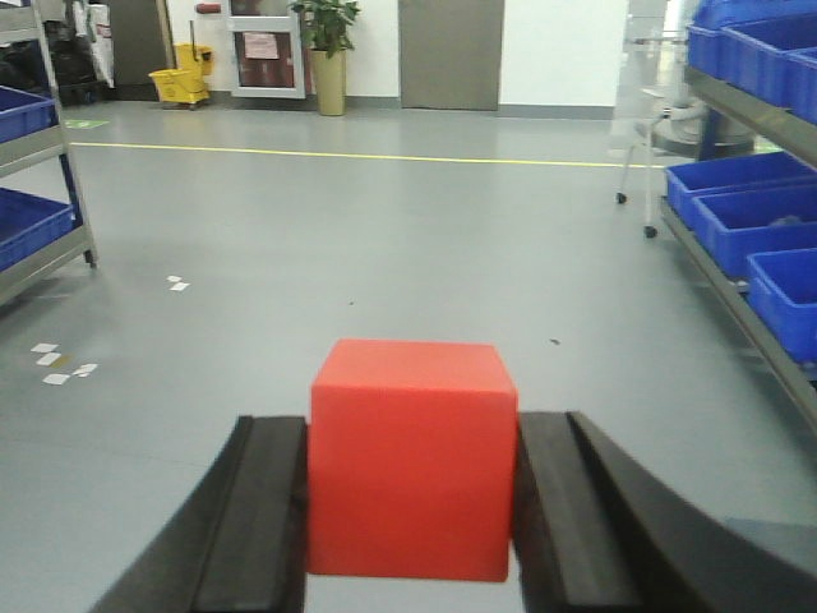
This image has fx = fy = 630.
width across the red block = 0.034 meters
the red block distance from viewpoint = 0.103 meters
